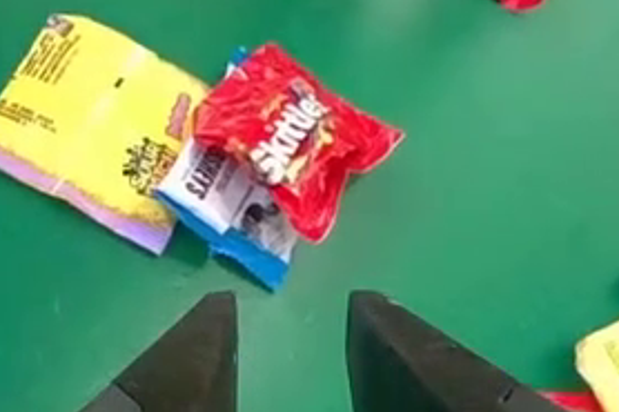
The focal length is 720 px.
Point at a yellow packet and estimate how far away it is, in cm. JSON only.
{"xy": [83, 128], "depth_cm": 27.3}
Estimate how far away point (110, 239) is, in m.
0.266
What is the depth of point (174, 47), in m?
0.315
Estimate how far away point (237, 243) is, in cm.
27.5
